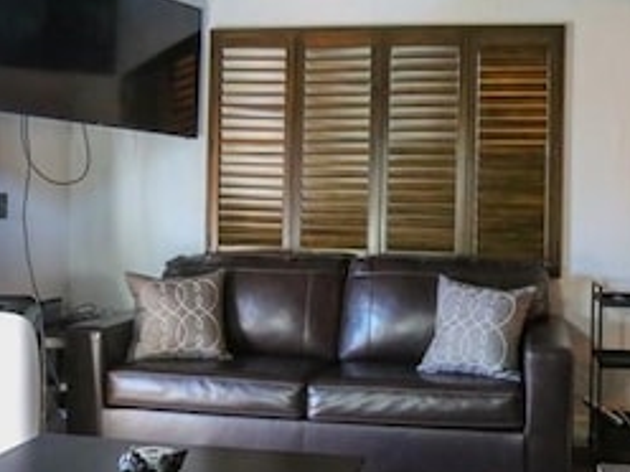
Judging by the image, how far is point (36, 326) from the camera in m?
2.91

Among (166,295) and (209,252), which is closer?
(166,295)

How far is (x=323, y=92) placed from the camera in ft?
12.4

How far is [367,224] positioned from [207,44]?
4.00 feet

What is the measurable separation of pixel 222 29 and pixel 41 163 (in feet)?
3.61

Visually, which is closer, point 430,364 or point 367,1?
point 430,364

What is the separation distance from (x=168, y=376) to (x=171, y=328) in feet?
0.80

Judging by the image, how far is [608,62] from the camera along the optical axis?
11.4 ft

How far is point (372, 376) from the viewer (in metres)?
3.00

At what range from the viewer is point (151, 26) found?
142 inches

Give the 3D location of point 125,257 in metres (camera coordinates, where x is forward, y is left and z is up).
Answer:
(4.07, 0.96, -0.10)

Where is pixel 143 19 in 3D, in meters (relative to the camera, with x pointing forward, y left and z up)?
(3.55, 0.76, 0.99)

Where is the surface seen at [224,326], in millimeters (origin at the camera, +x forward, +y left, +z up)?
(3512, 391, -398)

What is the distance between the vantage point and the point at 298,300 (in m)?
3.50

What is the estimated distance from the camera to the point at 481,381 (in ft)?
9.46

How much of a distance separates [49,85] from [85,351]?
1061 millimetres

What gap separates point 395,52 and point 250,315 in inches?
56.3

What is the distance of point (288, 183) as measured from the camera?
3844mm

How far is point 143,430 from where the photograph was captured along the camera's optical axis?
10.2 feet

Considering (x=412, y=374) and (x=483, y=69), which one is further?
(x=483, y=69)

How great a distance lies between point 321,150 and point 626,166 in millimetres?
1454
